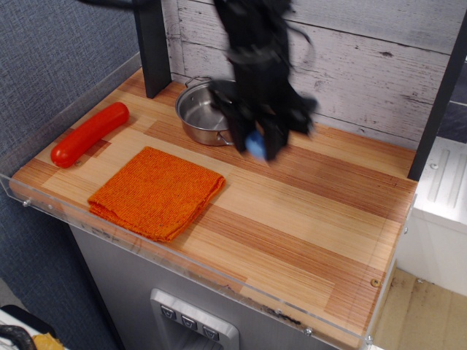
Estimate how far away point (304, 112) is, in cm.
34.1
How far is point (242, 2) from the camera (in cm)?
29.5
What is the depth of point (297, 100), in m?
0.339
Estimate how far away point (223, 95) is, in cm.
38.8
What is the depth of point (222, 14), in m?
0.308
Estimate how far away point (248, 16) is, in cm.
30.1
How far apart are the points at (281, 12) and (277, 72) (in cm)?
4.9
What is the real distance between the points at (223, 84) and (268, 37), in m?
0.062
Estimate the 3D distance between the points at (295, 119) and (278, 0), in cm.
9.1
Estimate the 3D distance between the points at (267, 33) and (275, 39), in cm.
0.7
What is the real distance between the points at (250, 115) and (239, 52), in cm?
7.2
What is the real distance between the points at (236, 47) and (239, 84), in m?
0.037
